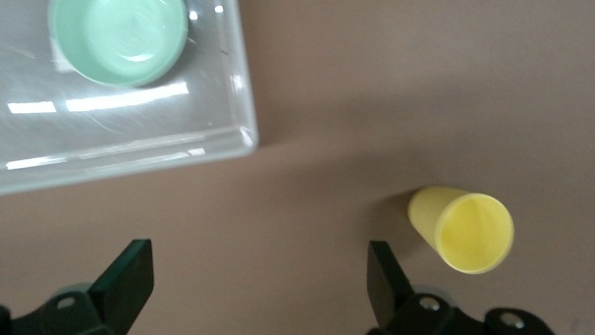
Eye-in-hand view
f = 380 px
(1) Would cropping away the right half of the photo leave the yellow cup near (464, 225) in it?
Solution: no
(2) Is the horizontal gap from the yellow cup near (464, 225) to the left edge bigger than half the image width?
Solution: yes
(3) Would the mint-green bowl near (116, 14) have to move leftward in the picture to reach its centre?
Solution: no
